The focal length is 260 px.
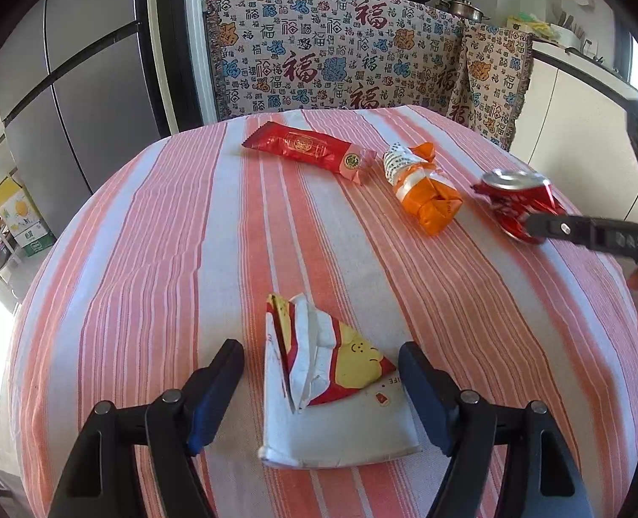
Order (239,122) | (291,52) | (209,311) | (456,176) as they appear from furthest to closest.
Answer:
(291,52), (239,122), (456,176), (209,311)

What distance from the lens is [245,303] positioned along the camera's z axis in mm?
133

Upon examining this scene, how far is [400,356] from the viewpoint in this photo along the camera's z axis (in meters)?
0.109

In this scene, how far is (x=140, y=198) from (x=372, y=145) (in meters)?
0.249

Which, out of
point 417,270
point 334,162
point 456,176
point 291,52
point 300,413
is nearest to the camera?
point 300,413

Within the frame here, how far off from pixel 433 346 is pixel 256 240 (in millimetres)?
123

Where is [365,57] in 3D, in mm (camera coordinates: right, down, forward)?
(162, -719, 707)

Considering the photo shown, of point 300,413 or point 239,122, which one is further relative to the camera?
point 239,122

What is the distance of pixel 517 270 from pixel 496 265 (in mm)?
21

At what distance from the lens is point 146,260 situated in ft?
0.502

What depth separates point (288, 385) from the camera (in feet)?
0.317

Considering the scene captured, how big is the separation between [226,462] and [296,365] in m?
0.055

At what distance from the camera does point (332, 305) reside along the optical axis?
13.4 cm

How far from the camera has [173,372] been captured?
10.4 centimetres

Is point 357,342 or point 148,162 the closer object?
point 357,342

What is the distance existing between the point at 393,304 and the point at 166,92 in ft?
2.981

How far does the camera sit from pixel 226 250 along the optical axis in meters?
0.159

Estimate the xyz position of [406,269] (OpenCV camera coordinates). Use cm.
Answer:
(5.3, 0.6, 15.0)

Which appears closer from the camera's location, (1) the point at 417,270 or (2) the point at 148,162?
(1) the point at 417,270

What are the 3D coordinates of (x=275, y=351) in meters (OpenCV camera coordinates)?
(-0.018, 0.038, 0.101)

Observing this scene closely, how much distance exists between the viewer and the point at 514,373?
4.01 inches

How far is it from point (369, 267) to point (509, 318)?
0.317ft

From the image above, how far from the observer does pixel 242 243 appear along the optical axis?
16.3 centimetres
